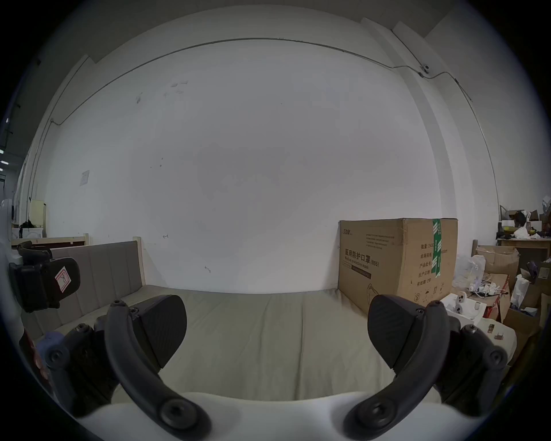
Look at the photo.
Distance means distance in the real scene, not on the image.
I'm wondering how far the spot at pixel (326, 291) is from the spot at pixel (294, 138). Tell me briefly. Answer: About 111.5 cm apart.
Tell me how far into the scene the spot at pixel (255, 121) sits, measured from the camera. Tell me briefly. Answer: About 107.6 cm from the camera.
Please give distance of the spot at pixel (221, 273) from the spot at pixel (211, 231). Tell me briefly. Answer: About 29.7 cm.
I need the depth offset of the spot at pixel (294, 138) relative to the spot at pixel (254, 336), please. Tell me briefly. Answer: Around 52.9 cm deeper.
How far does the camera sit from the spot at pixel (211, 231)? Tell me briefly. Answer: Estimated at 104.2 cm.
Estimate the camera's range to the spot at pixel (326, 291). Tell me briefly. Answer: 103.3 cm.
